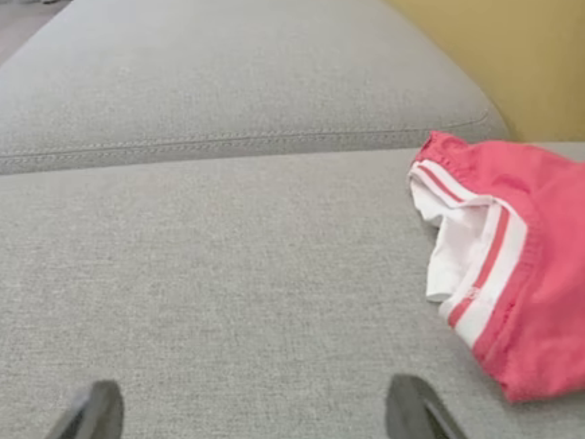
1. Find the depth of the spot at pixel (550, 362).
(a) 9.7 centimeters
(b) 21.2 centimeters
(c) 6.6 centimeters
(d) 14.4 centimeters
b
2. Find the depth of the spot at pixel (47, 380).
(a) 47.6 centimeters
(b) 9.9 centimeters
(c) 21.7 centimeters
c
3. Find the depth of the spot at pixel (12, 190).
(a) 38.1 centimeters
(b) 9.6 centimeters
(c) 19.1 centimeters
a
